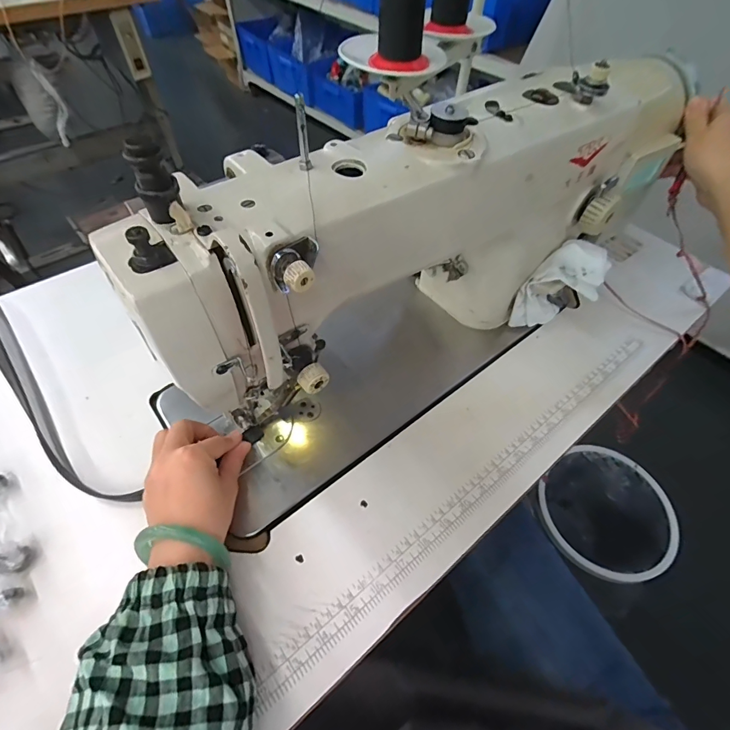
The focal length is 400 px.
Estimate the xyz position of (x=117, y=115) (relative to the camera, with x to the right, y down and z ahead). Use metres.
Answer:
(-0.936, -0.944, 1.514)

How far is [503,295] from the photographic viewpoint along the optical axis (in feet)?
1.425

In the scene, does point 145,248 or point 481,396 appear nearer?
point 145,248

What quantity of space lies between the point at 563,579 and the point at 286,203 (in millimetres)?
528

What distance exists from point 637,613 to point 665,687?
0.128 m

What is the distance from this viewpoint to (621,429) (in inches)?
24.94

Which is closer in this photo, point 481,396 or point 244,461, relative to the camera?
point 244,461

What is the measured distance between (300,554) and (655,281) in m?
0.573

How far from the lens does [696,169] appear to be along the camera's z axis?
0.384 metres

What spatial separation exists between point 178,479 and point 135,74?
151.1 cm

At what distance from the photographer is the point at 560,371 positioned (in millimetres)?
436

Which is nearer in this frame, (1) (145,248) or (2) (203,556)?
(1) (145,248)

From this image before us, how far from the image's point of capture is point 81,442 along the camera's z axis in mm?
368

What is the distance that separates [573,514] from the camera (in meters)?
1.046

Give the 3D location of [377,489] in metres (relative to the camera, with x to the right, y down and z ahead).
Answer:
(0.011, 0.111, 0.356)

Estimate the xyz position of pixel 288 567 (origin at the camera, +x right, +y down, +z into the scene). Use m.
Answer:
(-0.061, 0.161, 0.318)

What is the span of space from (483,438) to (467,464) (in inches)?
1.32

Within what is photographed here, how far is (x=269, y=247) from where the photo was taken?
207mm

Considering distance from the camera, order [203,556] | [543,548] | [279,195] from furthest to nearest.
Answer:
[543,548], [203,556], [279,195]

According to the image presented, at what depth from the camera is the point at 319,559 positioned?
322 mm

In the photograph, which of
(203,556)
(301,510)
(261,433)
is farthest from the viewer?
(261,433)

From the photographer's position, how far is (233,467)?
335 mm

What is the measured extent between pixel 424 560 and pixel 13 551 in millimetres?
313
